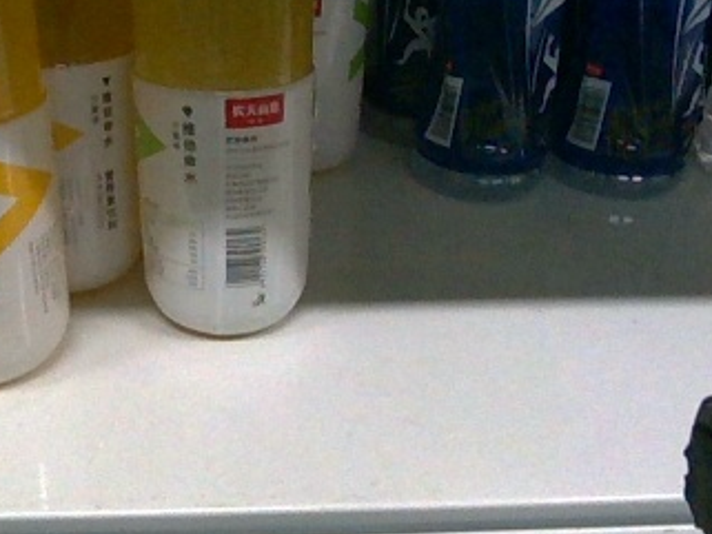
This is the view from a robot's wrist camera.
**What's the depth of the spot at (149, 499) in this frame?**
11.1 in.

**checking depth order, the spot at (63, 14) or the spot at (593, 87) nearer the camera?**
The spot at (63, 14).

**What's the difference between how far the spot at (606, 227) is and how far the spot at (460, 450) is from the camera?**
5.5 in.

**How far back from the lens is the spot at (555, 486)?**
12.0 in.

